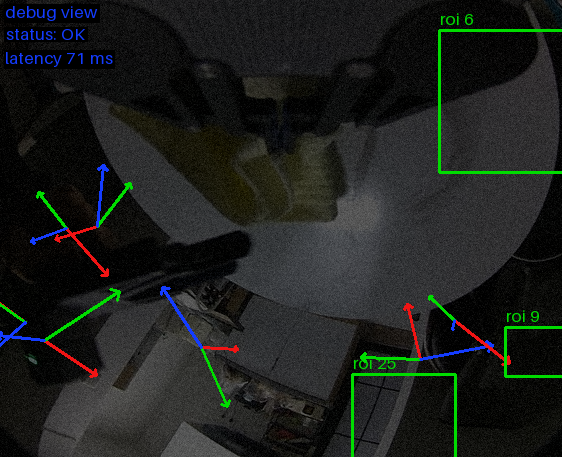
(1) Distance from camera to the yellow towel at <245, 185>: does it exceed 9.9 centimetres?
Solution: Yep.
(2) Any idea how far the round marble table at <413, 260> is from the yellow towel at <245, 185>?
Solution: 17.4 centimetres.
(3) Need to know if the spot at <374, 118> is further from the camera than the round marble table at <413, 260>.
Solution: Nope.
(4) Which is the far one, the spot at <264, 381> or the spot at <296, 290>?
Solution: The spot at <264, 381>.
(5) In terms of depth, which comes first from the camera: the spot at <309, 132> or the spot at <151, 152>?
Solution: The spot at <309, 132>.
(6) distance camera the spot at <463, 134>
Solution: 13.1 centimetres.
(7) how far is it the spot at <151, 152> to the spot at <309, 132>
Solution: 26.8 centimetres.
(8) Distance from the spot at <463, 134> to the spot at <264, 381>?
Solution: 200.6 centimetres.
